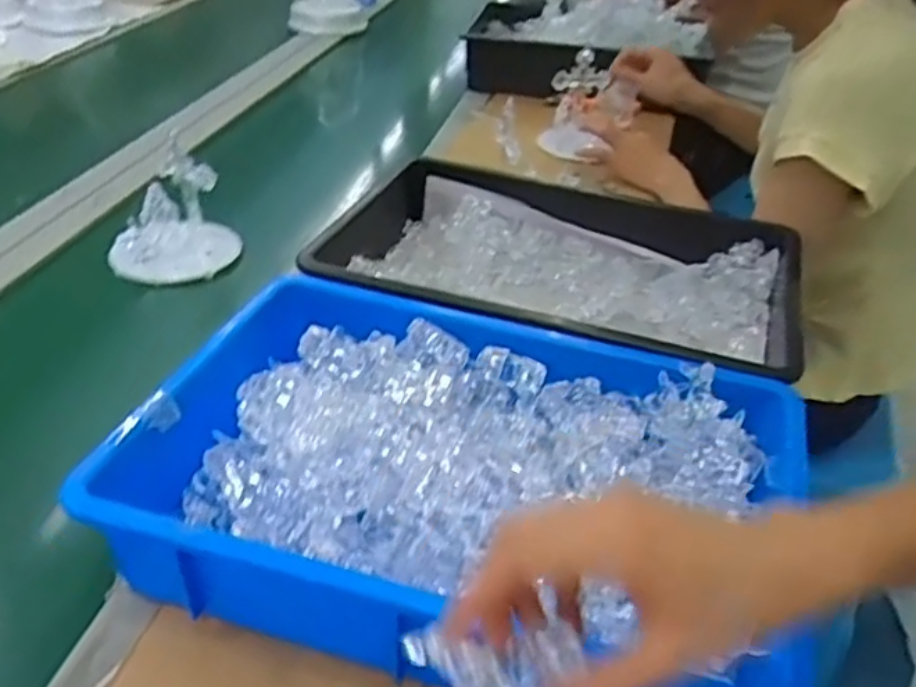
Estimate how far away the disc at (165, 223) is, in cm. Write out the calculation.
Opposite edges: (208, 165), (143, 285)
True size ≈ 14.2 cm
Size in pixels = √((208 - 143)² + (285 - 165)²) = 136 px
Focal length ≈ 790 px
Distance from the camera = focal length × true size / size in pixels = 790 × 14.2 / 136 = 82.5 cm
